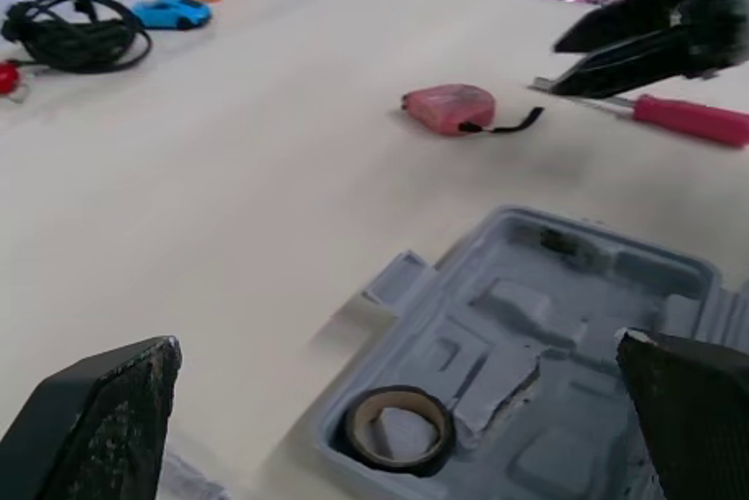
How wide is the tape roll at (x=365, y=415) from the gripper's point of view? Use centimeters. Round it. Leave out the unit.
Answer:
4
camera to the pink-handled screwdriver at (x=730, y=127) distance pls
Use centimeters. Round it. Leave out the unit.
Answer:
45
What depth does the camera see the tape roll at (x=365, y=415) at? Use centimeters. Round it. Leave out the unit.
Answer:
26
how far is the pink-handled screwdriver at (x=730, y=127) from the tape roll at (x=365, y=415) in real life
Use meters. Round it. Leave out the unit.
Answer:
0.36
